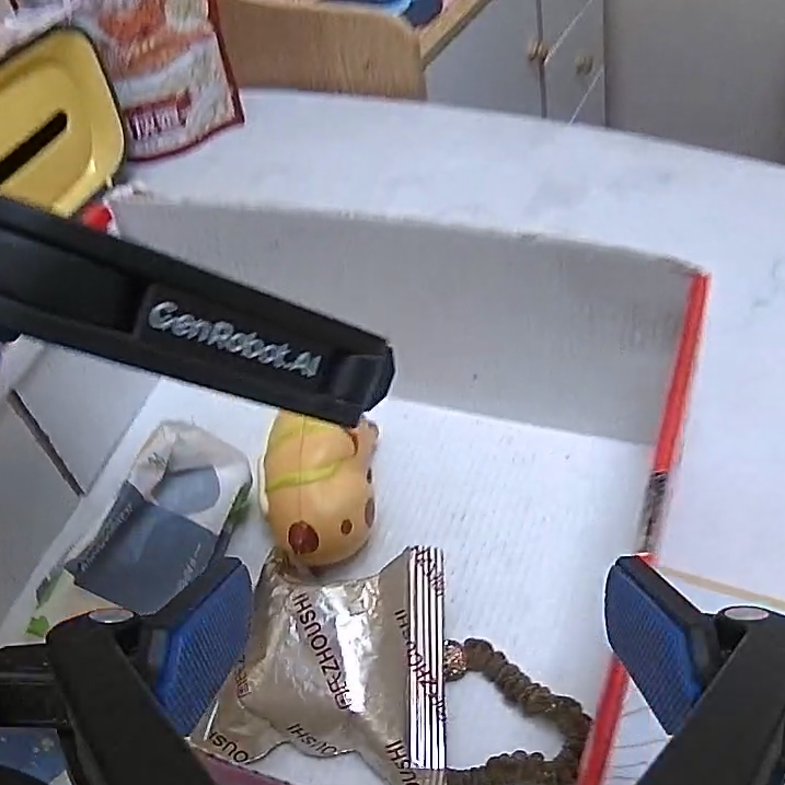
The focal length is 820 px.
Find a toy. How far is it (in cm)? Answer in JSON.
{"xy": [319, 499], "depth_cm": 32.0}
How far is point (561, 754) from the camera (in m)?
0.268
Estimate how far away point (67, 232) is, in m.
0.114
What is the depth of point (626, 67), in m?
1.139
